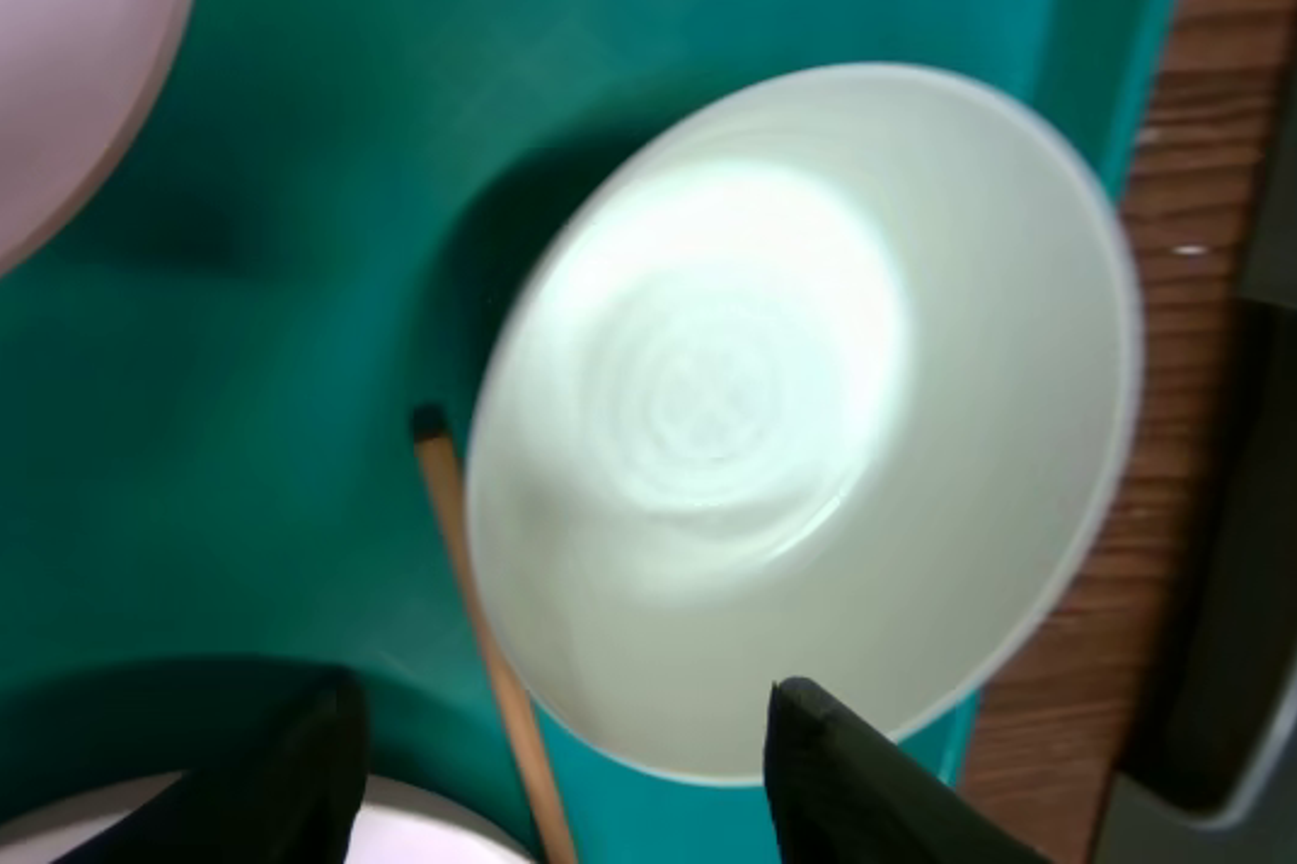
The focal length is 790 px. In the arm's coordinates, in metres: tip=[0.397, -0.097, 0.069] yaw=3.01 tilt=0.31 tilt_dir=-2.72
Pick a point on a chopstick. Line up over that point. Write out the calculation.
Chopstick: pixel (431, 436)
Spot straight below the gripper: (522, 609)
Offset right in the image ≈ -0.009 m
Offset up in the image ≈ 0.015 m
Image right, in the arm's axes = (cos(yaw), sin(yaw)) = (cos(3.01), sin(3.01)) = (-0.991, 0.131)
Image up, in the arm's axes = (-sin(yaw), cos(yaw)) = (-0.131, -0.991)
Move = offset right × image right + offset up × image up = -0.009 × (-0.991, 0.131) + 0.015 × (-0.131, -0.991) = (0.007, -0.016) m
New position = tip + move = (0.397, -0.097) + (0.007, -0.016) = (0.404, -0.113) m
Length of the move = √(0.007² + (-0.016)²) = 0.017 m
Lined up before the move (within 0.02 m)? 0.017 < 0.02, so yes
